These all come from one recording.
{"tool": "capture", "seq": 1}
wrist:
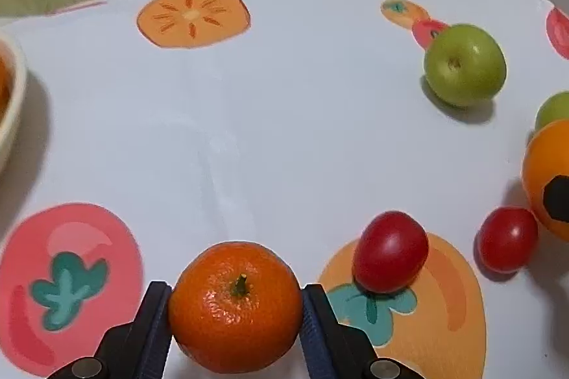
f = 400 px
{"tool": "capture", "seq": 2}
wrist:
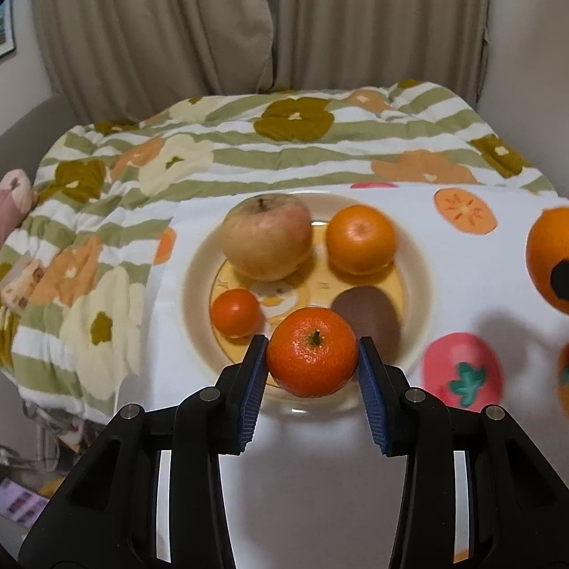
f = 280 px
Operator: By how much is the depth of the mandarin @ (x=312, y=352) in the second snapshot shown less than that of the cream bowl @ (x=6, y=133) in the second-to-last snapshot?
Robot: 69 millimeters
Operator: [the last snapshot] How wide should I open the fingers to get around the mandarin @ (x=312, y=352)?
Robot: 37 millimeters
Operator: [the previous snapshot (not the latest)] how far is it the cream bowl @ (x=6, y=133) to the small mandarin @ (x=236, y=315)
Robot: 143 millimeters
